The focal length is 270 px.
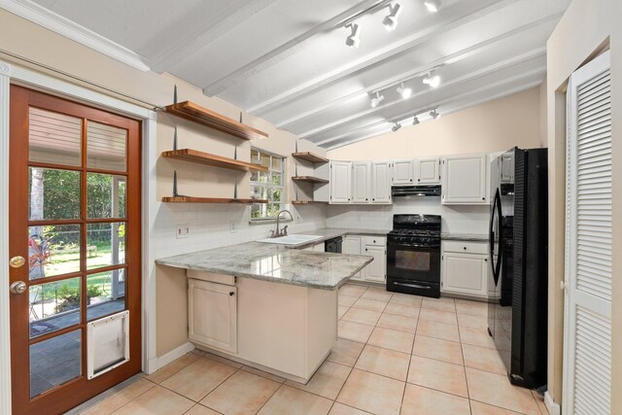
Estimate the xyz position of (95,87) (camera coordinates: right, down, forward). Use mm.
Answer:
(-1444, -802, 1780)

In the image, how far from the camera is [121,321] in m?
2.03

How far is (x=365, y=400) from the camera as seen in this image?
186 cm

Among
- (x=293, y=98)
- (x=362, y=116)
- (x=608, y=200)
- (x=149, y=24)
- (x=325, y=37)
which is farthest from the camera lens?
(x=362, y=116)

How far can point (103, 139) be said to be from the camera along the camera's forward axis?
192 cm

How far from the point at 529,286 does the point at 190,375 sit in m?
2.68

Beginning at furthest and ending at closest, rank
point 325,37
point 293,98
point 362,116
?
point 362,116
point 293,98
point 325,37

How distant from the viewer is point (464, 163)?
397cm

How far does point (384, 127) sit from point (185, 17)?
3.47 m

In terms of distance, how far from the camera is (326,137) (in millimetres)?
4516

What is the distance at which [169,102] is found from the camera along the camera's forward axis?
2.25 metres

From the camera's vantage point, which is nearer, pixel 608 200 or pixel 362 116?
pixel 608 200

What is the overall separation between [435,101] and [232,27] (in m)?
3.04

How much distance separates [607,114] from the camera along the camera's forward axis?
4.06ft

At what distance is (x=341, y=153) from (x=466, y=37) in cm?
302

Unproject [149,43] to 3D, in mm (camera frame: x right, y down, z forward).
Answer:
(-1130, -1147, 1854)

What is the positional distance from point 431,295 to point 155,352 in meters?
3.53

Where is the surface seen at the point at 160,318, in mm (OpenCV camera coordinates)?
(-1262, 931, 2230)

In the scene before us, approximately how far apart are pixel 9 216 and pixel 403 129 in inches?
192

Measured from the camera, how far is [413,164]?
4.31 meters

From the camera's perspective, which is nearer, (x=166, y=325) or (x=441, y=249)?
(x=166, y=325)

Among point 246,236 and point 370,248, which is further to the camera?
point 370,248

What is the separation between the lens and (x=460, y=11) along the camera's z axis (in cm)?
201
